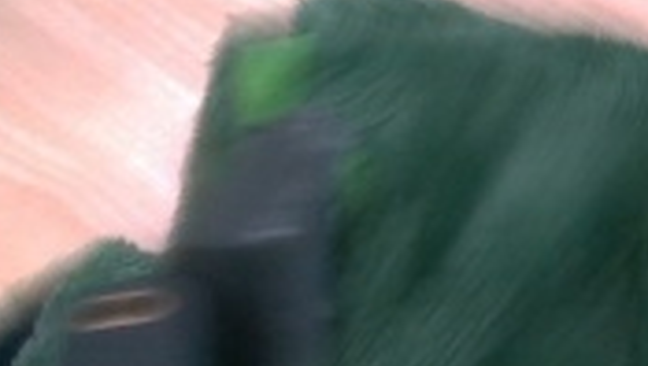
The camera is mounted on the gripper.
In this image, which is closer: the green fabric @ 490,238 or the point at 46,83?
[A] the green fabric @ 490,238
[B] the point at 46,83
A
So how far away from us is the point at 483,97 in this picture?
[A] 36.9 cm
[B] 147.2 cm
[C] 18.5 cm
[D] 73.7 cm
C
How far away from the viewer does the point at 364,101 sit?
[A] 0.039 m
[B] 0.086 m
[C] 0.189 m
C
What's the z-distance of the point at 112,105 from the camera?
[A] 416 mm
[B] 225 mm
B
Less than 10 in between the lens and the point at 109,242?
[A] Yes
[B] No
A
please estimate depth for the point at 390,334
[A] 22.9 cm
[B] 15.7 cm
B
